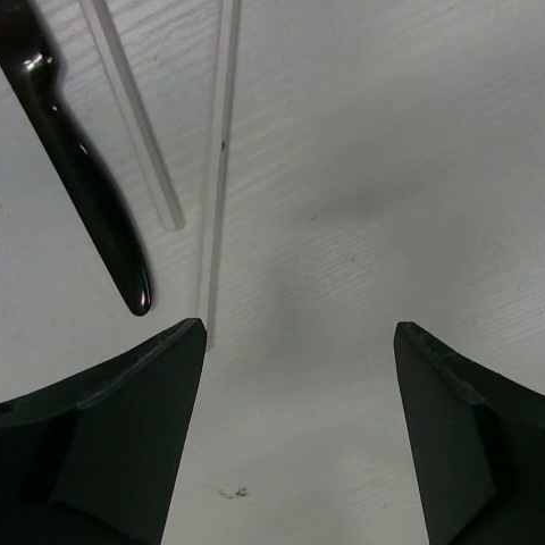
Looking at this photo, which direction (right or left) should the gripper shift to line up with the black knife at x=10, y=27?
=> Left.
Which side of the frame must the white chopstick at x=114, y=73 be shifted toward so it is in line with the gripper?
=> Right.
